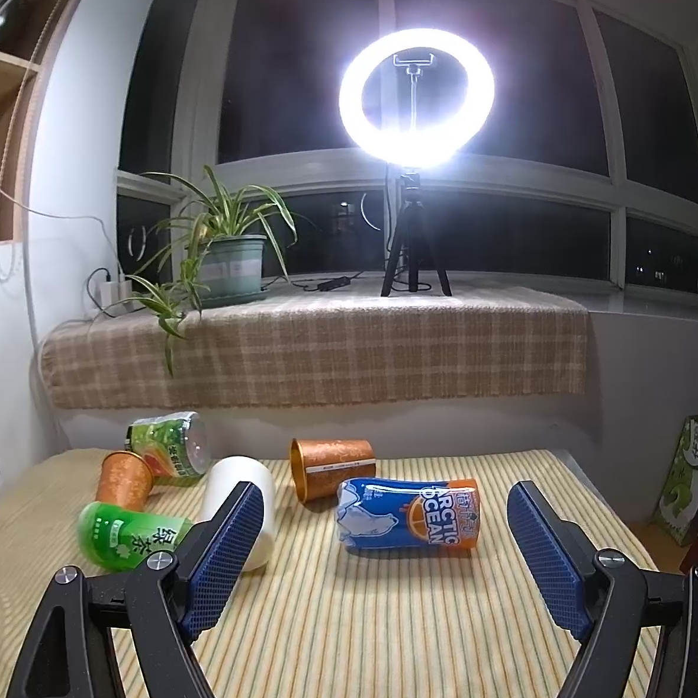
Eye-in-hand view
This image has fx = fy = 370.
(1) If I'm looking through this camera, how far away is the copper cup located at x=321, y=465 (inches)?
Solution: About 14.4in.
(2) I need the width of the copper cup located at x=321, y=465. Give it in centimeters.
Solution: 5.8cm or so.
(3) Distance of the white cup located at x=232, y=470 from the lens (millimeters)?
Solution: It's roughly 317mm from the lens.
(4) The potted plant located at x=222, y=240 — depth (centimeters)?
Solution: 51.6cm from the camera.
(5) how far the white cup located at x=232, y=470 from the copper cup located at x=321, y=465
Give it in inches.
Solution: 3.6in or so.
